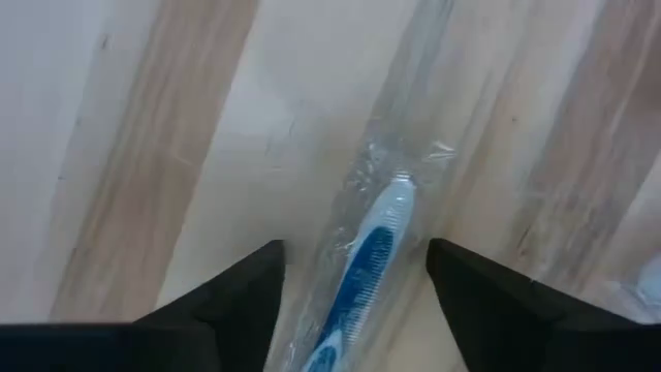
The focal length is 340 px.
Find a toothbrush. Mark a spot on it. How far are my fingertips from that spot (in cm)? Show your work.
Where the fingertips would meet: pixel (363, 247), depth ≈ 11.0 cm
Toothbrush: pixel (384, 225), depth ≈ 9.6 cm
Ahead = object depth − fingertip depth = 9.6 − 11.0 = -1.4 cm
Right of the fingertips ≈ 0.5 cm
Down from the fingertips ≈ -0.9 cm
Distance = √(ahead² + right² + down²) = √((-1.4)² + 0.5² + (-0.9)²) = 1.7 cm
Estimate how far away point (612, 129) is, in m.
0.091
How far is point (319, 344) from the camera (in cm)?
10.1
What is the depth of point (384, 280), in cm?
10.0
